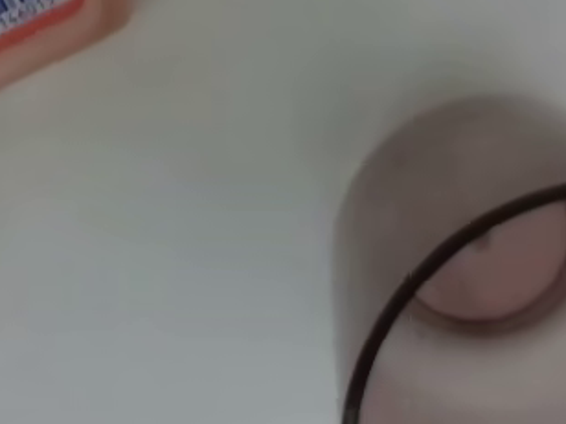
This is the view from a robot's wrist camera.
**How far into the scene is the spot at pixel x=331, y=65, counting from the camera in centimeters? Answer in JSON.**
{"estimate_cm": 22.0}

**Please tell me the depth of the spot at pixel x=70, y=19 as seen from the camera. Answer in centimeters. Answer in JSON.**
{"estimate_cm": 19.0}

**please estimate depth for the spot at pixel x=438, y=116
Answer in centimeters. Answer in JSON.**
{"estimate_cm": 22.2}

